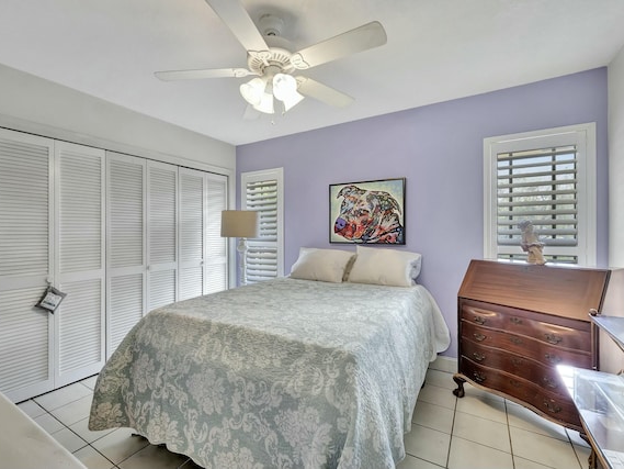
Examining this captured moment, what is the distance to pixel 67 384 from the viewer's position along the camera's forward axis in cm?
246

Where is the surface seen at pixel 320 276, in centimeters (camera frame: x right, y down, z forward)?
(8, 41, 295)

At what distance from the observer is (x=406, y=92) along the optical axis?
2620 mm

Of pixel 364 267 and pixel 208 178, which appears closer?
pixel 364 267

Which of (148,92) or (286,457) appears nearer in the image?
(286,457)

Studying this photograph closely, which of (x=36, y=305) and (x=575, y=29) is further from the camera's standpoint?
(x=36, y=305)

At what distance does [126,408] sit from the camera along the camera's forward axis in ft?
5.60

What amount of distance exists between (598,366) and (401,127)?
90.6 inches

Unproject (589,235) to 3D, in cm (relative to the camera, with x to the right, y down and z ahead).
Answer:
(203, 1, 232)

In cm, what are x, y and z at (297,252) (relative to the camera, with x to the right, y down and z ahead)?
(-18, 21, 367)

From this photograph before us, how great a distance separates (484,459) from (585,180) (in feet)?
6.72

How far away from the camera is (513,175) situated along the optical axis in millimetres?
2554

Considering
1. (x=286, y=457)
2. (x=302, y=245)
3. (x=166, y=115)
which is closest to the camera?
(x=286, y=457)

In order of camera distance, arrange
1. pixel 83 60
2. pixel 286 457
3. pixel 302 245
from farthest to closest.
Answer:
pixel 302 245 → pixel 83 60 → pixel 286 457

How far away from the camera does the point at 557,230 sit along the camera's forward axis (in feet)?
7.91

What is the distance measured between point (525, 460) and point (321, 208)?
2.60 m

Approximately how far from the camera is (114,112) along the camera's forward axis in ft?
9.09

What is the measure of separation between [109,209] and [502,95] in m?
3.60

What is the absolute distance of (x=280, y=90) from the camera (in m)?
1.60

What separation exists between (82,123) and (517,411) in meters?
4.07

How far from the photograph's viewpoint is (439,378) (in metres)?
2.67

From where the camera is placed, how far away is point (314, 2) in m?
1.56

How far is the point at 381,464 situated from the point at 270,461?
0.46 metres
